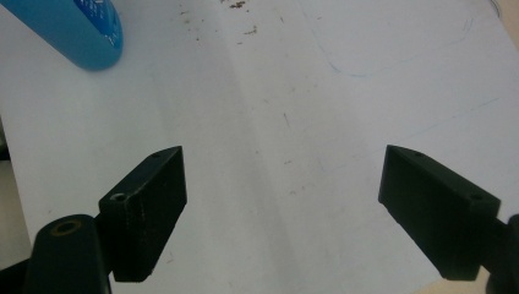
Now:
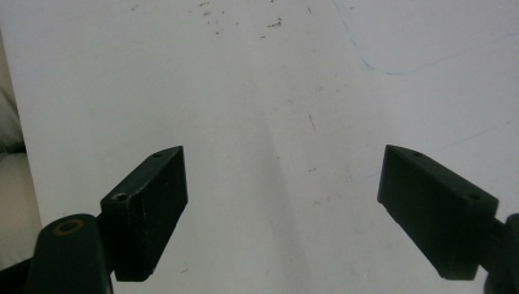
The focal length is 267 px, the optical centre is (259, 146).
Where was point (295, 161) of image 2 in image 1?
[272, 154]
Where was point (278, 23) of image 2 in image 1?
[254, 31]
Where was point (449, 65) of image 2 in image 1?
[404, 68]
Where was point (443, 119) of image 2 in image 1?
[401, 115]
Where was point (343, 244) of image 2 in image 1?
[318, 229]
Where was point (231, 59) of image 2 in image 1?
[211, 63]
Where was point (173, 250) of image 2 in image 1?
hidden
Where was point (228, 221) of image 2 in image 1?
[211, 212]
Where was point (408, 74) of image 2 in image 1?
[369, 75]
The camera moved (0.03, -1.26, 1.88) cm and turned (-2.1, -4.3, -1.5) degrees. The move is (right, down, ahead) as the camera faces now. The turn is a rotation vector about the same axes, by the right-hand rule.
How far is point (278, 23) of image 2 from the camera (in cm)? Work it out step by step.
Same point in image 1: (254, 31)
Lens distortion: small
With the camera's turn undone = (254, 31) rotated by (2.1, 4.3, 1.5) degrees = (277, 19)
Shift in y = 19 - 23 = -4 px, too small to triangulate
Estimated depth ≈ 24.1 cm
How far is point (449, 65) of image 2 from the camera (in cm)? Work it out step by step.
Same point in image 1: (404, 68)
Lens distortion: small
With the camera's turn undone = (404, 68) rotated by (2.1, 4.3, 1.5) degrees = (435, 58)
Shift in x = 435 - 449 = -14 px
Pixels from centre = 435 - 259 = 176 px
Depth = (focal length × move right - pixels from centre × move ahead) / shift = (267 × 0.03 - 176 × 1.88) / (-14) = (8.01 - 330.88) / (-14) = -322.87 / (-14) = 23.1 cm
